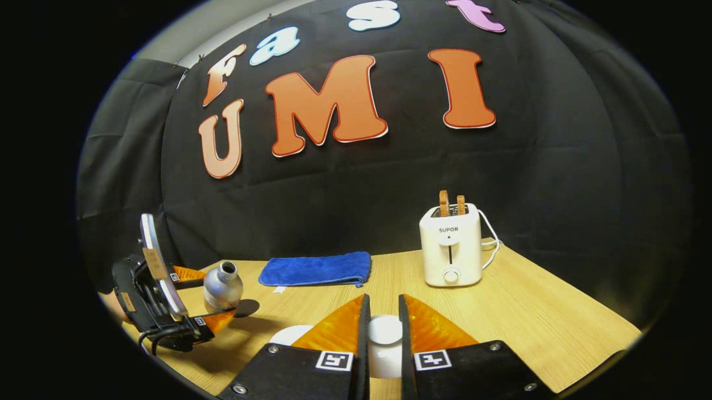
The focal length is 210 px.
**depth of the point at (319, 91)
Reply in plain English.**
Relative to the camera, the point at (319, 91) sits at a depth of 0.499 meters.

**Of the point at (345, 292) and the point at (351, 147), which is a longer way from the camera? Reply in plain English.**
Between the point at (345, 292) and the point at (351, 147), the more distant from the lens is the point at (351, 147).

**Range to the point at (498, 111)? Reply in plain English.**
The point at (498, 111) appears at a camera distance of 0.402 meters.

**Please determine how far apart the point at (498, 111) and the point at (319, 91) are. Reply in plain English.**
The vector from the point at (498, 111) to the point at (319, 91) has a length of 0.485 meters.

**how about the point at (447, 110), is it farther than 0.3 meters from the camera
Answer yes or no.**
Yes

